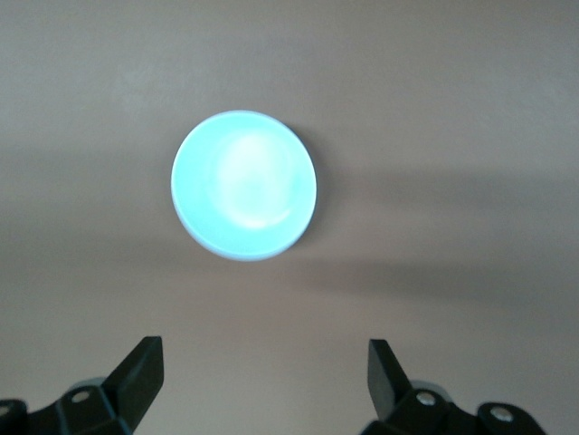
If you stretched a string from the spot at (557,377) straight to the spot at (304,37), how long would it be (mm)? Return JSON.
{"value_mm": 402}
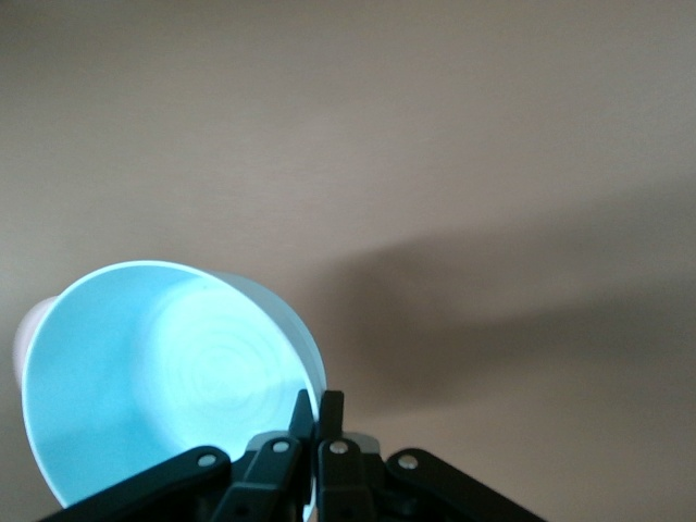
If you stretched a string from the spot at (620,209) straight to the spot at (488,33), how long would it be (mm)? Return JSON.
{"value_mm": 141}
